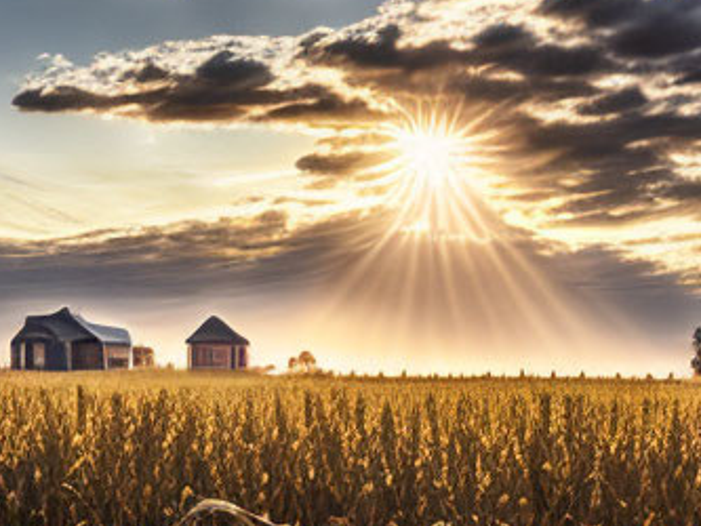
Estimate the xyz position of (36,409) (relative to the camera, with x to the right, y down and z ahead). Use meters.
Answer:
(-3.28, 1.57, 13.48)

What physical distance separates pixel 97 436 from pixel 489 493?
3.78m

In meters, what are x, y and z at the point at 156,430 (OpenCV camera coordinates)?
(-1.70, 1.51, 11.25)

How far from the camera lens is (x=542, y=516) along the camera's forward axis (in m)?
8.35

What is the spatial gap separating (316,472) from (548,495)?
1730 mm

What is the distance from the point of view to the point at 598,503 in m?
8.38

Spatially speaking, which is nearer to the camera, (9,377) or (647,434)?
(647,434)

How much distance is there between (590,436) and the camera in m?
9.85

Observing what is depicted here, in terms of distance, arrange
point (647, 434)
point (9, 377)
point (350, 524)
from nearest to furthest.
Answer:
point (350, 524), point (647, 434), point (9, 377)

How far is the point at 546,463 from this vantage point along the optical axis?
929 centimetres

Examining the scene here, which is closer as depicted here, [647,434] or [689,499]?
[689,499]

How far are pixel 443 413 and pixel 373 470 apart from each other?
3851 mm

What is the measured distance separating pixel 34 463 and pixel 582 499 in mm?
4034

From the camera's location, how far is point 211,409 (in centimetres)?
1720

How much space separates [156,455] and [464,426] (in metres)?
2.95

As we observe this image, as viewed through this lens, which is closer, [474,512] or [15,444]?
[474,512]

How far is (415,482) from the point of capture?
8901 millimetres

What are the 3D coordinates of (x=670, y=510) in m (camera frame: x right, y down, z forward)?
(2.22, 1.73, 8.28)

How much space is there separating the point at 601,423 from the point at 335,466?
4.28m

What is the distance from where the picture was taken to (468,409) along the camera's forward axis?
1413 centimetres

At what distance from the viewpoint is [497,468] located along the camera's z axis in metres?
9.09

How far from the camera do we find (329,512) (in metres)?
8.83

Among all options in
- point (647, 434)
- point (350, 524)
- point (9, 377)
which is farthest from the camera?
point (9, 377)
